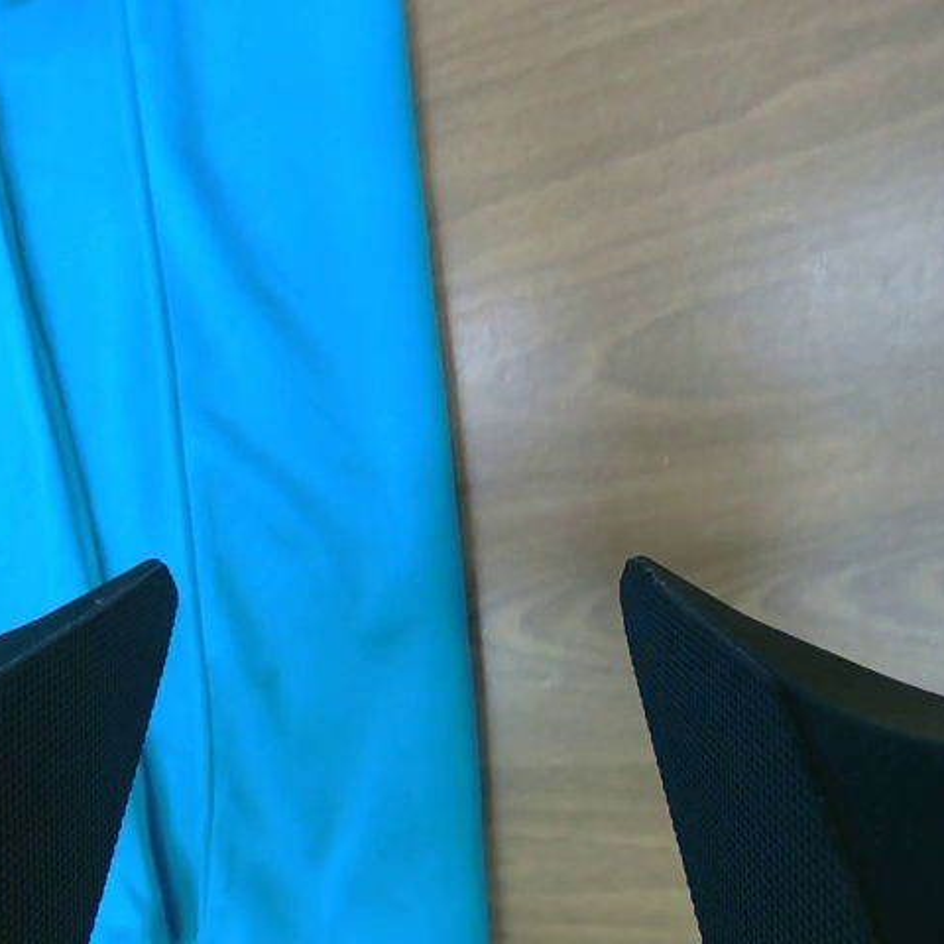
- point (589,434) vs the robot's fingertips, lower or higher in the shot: Higher
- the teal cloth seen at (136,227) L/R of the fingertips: Left
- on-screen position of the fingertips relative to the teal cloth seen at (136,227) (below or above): Below
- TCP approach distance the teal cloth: 6 inches
